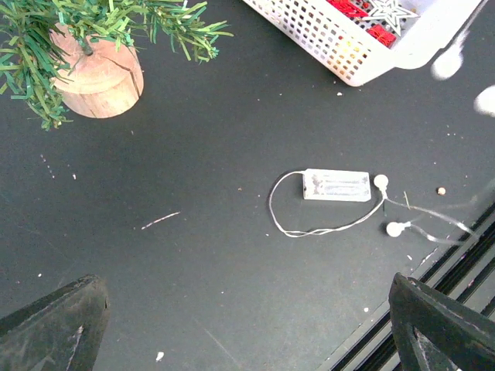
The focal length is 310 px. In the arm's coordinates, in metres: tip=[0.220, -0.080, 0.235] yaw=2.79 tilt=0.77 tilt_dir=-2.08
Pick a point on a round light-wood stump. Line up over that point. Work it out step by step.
Round light-wood stump: pixel (104, 86)
Spot straight below the gripper: (218, 288)
Offset right in the picture ≈ -0.123 m
Offset up in the picture ≈ 0.188 m
Picture right, in the arm's axes = (cos(yaw), sin(yaw)) = (cos(2.79), sin(2.79)) = (-0.939, 0.344)
Picture up, in the arm's axes = (-sin(yaw), cos(yaw)) = (-0.344, -0.939)
Move = offset right · picture right + offset up · picture up = -0.123 · (-0.939, 0.344) + 0.188 · (-0.344, -0.939) = (0.051, -0.219) m
New position = tip + move = (0.220, -0.080) + (0.051, -0.219) = (0.271, -0.299) m
Length of the move = √(0.051² + (-0.219)²) = 0.225 m
Lined up to begin with (within 0.02 m)? 0.225 ≥ 0.02, so no
